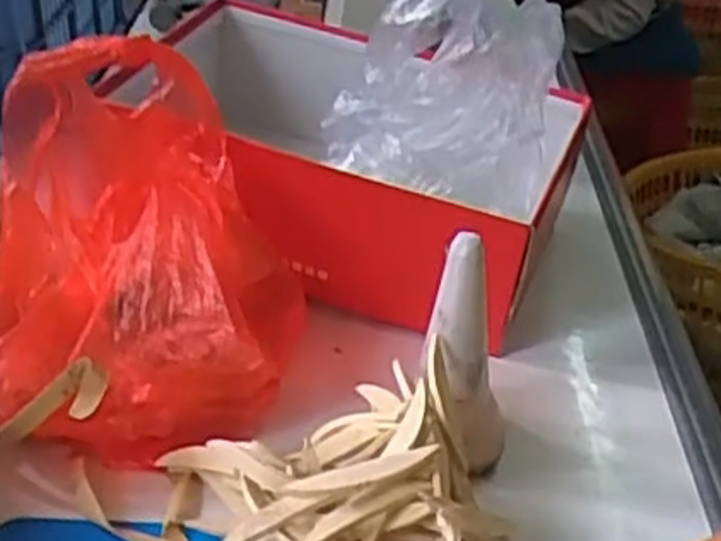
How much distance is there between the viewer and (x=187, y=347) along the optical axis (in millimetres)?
594

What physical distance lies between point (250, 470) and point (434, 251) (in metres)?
0.221

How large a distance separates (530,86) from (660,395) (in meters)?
0.218

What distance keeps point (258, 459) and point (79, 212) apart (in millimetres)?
262

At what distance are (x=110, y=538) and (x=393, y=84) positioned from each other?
33.1cm

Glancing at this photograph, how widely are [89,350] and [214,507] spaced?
117 millimetres

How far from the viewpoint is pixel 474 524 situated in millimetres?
489

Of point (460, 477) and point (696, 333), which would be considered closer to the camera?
point (460, 477)

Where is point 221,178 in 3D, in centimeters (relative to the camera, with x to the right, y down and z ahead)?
(-9.0, -6.0, 66.3)

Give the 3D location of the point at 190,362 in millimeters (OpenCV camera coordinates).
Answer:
(-99, 54, 592)

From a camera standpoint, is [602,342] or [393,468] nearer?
[393,468]

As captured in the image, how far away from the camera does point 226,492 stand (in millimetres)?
561

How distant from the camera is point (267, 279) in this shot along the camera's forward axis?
0.687 m

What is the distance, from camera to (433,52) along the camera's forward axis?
63.7 cm

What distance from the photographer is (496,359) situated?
68.4 cm

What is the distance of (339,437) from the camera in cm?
54.5

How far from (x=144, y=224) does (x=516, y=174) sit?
0.246 m

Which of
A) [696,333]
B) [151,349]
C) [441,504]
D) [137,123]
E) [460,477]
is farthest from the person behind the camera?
[696,333]

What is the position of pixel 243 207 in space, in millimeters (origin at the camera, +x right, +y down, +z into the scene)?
(-77, -41, 672)

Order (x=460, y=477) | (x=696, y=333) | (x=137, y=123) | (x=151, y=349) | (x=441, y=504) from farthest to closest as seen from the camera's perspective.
(x=696, y=333)
(x=137, y=123)
(x=151, y=349)
(x=460, y=477)
(x=441, y=504)

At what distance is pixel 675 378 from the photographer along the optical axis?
26.41 inches

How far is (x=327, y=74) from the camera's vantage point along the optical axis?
2.716 ft
